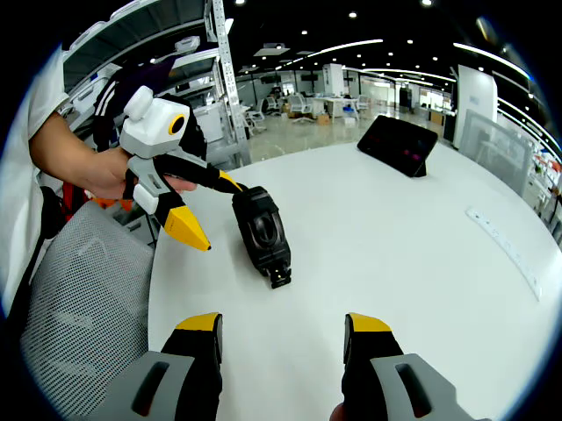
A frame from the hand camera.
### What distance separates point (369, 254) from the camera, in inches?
About 8.6 inches from the camera.

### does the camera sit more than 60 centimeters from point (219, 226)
no

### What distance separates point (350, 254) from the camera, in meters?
Estimated at 0.223 meters.

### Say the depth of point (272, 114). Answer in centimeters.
Approximately 459.4 centimeters.

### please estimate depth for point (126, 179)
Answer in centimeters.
The camera is 14.3 centimeters from point (126, 179).

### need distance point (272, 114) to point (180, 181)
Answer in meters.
It's about 5.293 meters.

